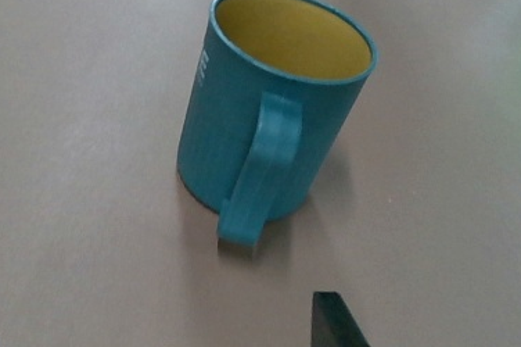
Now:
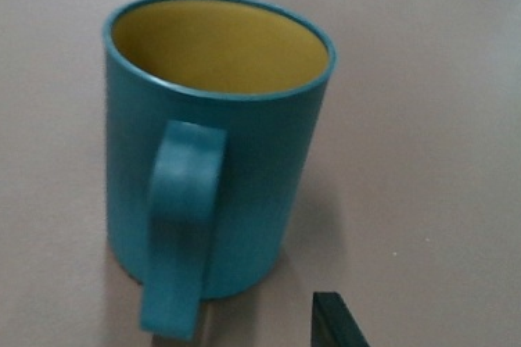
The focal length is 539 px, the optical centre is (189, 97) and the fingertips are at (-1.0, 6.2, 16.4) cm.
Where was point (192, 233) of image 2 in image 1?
[275, 175]
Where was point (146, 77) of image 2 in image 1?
[243, 56]
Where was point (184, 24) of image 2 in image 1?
[267, 13]
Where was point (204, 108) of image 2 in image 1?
[290, 87]
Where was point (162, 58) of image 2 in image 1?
[251, 39]
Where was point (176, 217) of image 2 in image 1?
[269, 162]
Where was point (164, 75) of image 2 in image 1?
[254, 55]
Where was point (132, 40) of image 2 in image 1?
[230, 23]
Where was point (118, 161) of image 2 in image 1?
[208, 117]
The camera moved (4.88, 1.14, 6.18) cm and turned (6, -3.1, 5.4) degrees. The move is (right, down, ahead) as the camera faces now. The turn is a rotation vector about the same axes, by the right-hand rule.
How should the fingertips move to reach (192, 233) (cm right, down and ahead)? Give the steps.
In image 1: (275, 175)
Lens distortion: small
Without the rotation = (275, 175) rotated by (-6, 3.1, -5.4) degrees = (317, 225)
Disparity in x = 317 − 192 = 125 px
Pixels from centre = 317 − 189 = 128 px
Depth = (focal length × move right − pixels from centre × move ahead) / disparity = (539 × 4.88 − 128 × 6.18) / 125 = (2630.32 − 791.04) / 125 = 1839.28 / 125 = 14.7 cm
Right of the camera = (x − centre x) × depth / focal length = (192 − 189) × 14.7 / 539 = 0.1 cm
Down from the camera = (y − centre y) × depth / focal length = (233 − 97) × 14.7 / 539 = 3.7 cm
Offset = (right, down, depth) − fingertips = (0.1, 3.7, 14.7) − (-1.0, 6.2, 16.4) = (1.1, -2.5, -1.7) cm
If I closed now, would that point be between the fingertips? no
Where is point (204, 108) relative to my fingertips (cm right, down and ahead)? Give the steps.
In image 1: (290, 87)
Lens distortion: small
Without the rotation = (290, 87) rotated by (-6, 3.1, -5.4) degrees = (322, 133)
Disparity in x = 322 − 204 = 118 px
Pixels from centre = 322 − 189 = 133 px
Depth = (focal length × move right − pixels from centre × move ahead) / disparity = (539 × 4.88 − 133 × 6.18) / 118 = (2630.32 − 821.94) / 118 = 1808.38 / 118 = 15.3 cm
Right of the camera = (x − centre x) × depth / focal length = (204 − 189) × 15.3 / 539 = 0.4 cm
Down from the camera = (y − centre y) × depth / focal length = (108 − 97) × 15.3 / 539 = 0.3 cm
Offset = (right, down, depth) − fingertips = (0.4, 0.3, 15.3) − (-1.0, 6.2, 16.4) = (1.4, -5.9, -1.1) cm
If I closed now, would that point be between the fingertips? no
